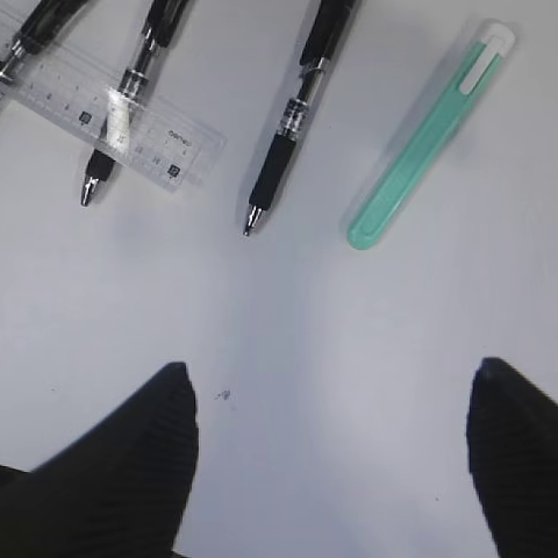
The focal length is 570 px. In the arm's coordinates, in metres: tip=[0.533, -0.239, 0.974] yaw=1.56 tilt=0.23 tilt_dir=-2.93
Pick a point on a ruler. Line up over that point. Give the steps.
Ruler: at (64, 86)
Going straight down, the gripper lands at: (339, 235)
Offset right in the image ≈ -0.137 m
Offset up in the image ≈ 0.075 m
Image right, in the arm's axes = (cos(yaw), sin(yaw)) = (cos(1.56), sin(1.56)) = (0.011, 1.000)
Image up, in the arm's axes = (-sin(yaw), cos(yaw)) = (-1.000, 0.011)
Move = offset right * image right + offset up * image up = -0.137 * (0.011, 1.000) + 0.075 * (-1.000, 0.011) = (-0.077, -0.136) m
Target = tip + move = (0.533, -0.239) + (-0.077, -0.136) = (0.456, -0.375) m
Length of the move = sqrt((-0.077)^2 + (-0.136)^2) = 0.156 m
Lined up to begin with (within 0.02 m)? 0.156 >= 0.02, so no
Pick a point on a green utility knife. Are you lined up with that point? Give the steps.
Green utility knife: at (495, 41)
Going straight down, the gripper lands at: (339, 235)
Offset right in the image ≈ 0.075 m
Offset up in the image ≈ 0.094 m
Image right, in the arm's axes = (cos(yaw), sin(yaw)) = (cos(1.56), sin(1.56)) = (0.011, 1.000)
Image up, in the arm's axes = (-sin(yaw), cos(yaw)) = (-1.000, 0.011)
Move = offset right * image right + offset up * image up = 0.075 * (0.011, 1.000) + 0.094 * (-1.000, 0.011) = (-0.093, 0.076) m
Target = tip + move = (0.533, -0.239) + (-0.093, 0.076) = (0.440, -0.163) m
Length of the move = sqrt((-0.093)^2 + 0.076^2) = 0.120 m
Lined up (within 0.02 m)? 0.120 >= 0.02, so no
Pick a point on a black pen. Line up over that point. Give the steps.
Black pen: at (324, 31)
Going straight down, the gripper lands at: (339, 235)
Offset right in the image ≈ -0.007 m
Offset up in the image ≈ 0.100 m
Image right, in the arm's axes = (cos(yaw), sin(yaw)) = (cos(1.56), sin(1.56)) = (0.011, 1.000)
Image up, in the arm's axes = (-sin(yaw), cos(yaw)) = (-1.000, 0.011)
Move = offset right * image right + offset up * image up = -0.007 * (0.011, 1.000) + 0.100 * (-1.000, 0.011) = (-0.100, -0.006) m
Target = tip + move = (0.533, -0.239) + (-0.100, -0.006) = (0.433, -0.245) m
Length of the move = sqrt((-0.100)^2 + (-0.006)^2) = 0.100 m
Lined up to begin with (within 0.02 m)? 0.100 >= 0.02, so no
